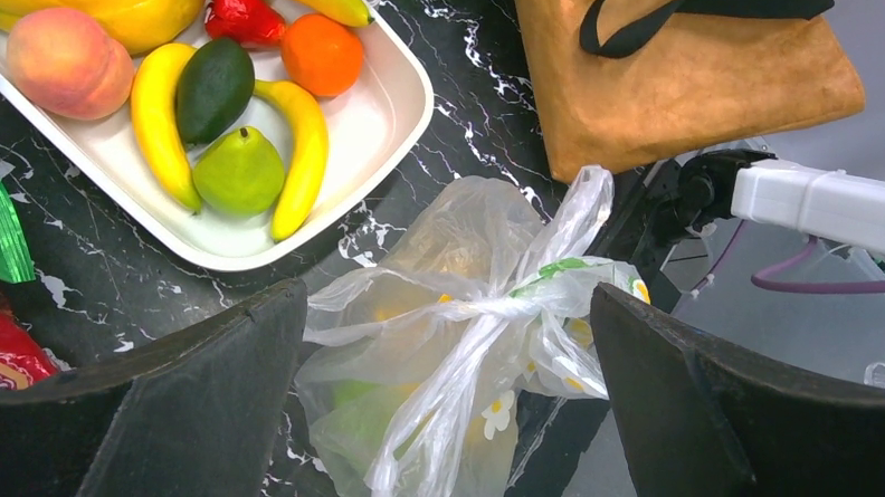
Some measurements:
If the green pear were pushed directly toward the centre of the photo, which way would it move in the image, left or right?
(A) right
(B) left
A
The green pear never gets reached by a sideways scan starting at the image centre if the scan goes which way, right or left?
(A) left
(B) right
B
